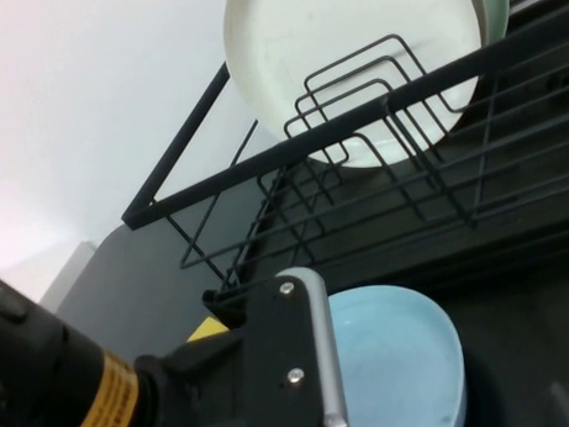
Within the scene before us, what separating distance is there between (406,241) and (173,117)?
0.431 metres

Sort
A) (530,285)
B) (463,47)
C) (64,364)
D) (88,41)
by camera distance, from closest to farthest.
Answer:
(64,364) < (530,285) < (463,47) < (88,41)

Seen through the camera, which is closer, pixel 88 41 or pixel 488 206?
pixel 488 206

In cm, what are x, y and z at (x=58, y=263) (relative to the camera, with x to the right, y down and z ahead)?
(-29.9, 6.7, 100.0)

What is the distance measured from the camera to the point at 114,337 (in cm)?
67.1

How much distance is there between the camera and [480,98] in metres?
0.576

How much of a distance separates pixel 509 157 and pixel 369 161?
122 millimetres

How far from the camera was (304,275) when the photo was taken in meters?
0.320

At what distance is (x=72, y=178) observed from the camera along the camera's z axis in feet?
3.106

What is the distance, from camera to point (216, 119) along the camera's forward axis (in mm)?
830

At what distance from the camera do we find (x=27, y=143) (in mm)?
924

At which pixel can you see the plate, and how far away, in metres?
(399, 380), 0.421 metres

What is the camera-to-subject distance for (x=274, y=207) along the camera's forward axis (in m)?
0.642

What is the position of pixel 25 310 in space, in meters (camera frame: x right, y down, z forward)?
(-0.091, 0.034, 0.265)

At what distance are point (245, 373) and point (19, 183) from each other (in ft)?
2.521

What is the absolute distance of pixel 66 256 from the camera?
1.004 m

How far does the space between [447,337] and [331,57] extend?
0.246m

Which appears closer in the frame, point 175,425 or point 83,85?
point 175,425
